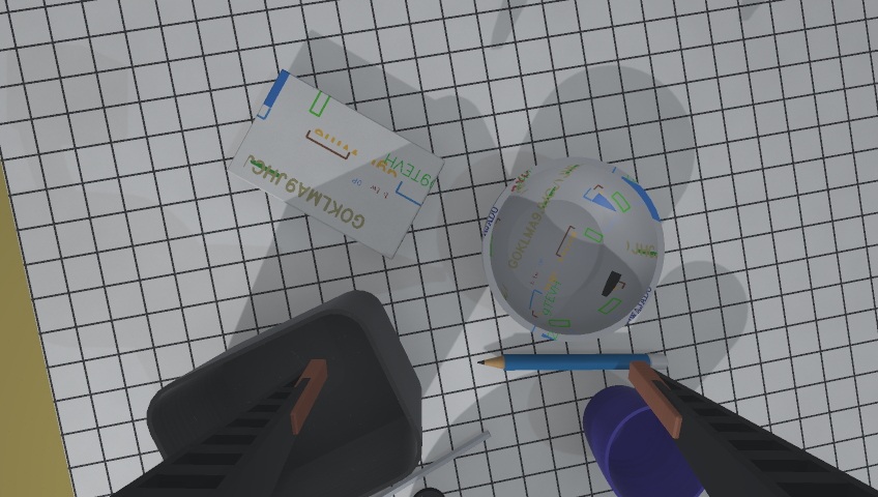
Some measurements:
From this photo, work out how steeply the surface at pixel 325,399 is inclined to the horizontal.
Around 0 degrees

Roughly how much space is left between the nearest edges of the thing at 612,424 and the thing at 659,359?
Around 0.010 metres

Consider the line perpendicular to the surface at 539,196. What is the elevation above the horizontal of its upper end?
Around 55 degrees

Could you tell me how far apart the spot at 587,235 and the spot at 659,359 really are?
Around 0.084 metres

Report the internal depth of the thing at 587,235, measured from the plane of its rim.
Around 0.026 metres

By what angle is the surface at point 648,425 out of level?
Around 0 degrees

